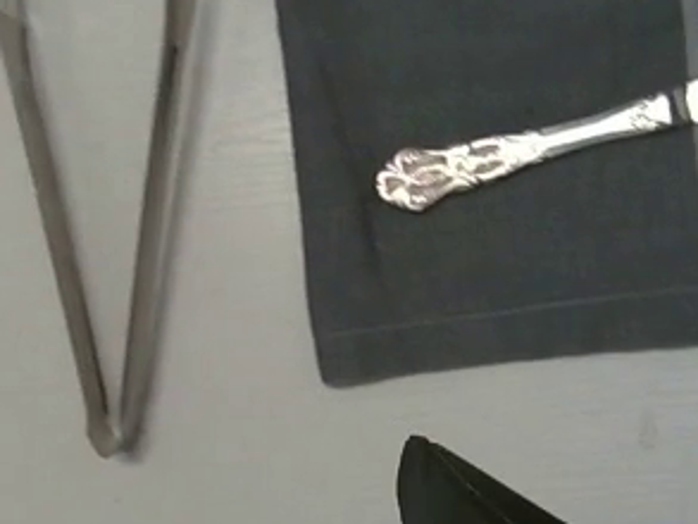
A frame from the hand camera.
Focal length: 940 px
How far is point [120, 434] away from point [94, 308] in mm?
63
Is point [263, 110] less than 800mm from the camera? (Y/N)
Y.
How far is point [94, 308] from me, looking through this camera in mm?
444
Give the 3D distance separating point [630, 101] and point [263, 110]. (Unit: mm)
150
